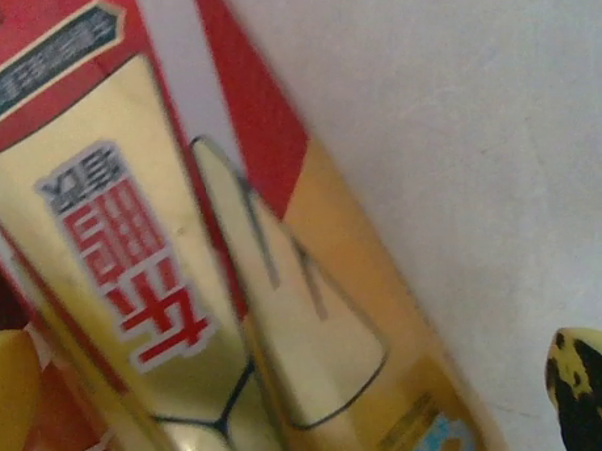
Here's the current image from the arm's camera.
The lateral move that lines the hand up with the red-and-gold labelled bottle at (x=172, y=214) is 18 millimetres to the left.
